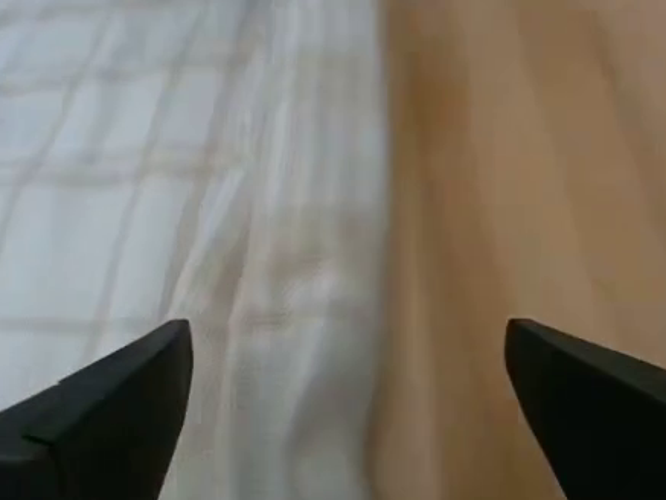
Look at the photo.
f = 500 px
In this picture, how far from the camera is pixel (459, 134)? Roughly is fine.
18cm.
From the camera, how far is pixel (93, 421)? Roughly is fine.
7cm.
Find the distance between pixel (459, 134) and pixel (26, 54). Roughly is fine.
23cm.
Judging by depth only, is pixel (489, 397) nearer to the viewer than pixel (26, 54)?
Yes.
Need to know the nearer one: pixel (112, 60) or pixel (31, 305).
Pixel (31, 305).
Between pixel (31, 305) and pixel (93, 421), how far is it? Roughly is fine.
13cm.
